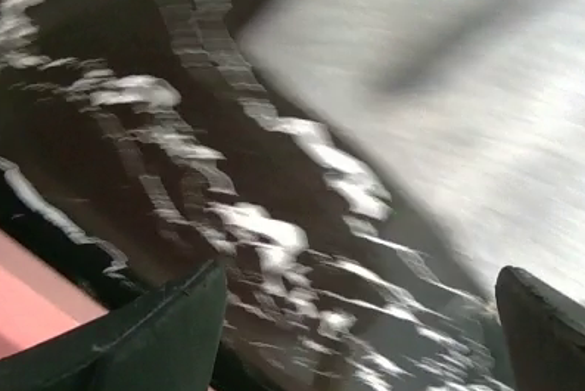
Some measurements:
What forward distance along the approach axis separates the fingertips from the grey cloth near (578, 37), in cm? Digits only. 7.6
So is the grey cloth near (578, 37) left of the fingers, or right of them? right
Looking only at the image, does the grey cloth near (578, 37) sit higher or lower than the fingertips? higher
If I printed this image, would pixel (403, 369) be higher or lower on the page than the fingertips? lower
